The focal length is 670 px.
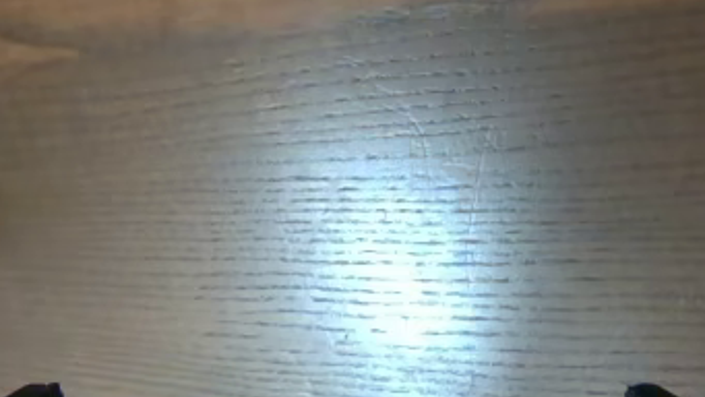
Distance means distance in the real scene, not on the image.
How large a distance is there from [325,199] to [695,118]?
0.353 feet

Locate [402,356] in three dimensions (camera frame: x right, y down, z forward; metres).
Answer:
(0.017, 0.055, 0.233)

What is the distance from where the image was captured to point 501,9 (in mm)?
177

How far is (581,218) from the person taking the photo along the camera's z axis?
0.195 meters

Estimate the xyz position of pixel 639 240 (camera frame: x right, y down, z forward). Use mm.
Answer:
(82, 12, 193)

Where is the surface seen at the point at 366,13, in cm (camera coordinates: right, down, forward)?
(0.4, -5.2, 18.7)

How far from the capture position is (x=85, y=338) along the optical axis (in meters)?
0.274

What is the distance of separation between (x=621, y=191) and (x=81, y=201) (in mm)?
183

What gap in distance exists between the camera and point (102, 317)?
266mm

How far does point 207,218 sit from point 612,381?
0.143 metres

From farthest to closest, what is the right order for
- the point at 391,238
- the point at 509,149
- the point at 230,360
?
the point at 230,360, the point at 391,238, the point at 509,149

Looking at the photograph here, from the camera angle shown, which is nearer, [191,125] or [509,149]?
[509,149]

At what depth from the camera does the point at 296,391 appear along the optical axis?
25.4 cm

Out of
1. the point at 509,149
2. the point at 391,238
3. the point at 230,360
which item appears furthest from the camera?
the point at 230,360

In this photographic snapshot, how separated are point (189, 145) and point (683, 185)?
0.149m

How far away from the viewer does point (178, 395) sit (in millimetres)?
273

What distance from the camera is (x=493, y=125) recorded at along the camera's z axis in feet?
0.624

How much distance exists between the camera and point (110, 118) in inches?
8.84

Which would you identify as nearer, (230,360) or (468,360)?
(468,360)

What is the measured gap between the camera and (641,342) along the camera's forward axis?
206mm

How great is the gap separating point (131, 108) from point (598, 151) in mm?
146

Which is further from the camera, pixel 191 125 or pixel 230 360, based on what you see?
pixel 230 360

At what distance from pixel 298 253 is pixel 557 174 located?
0.088 meters
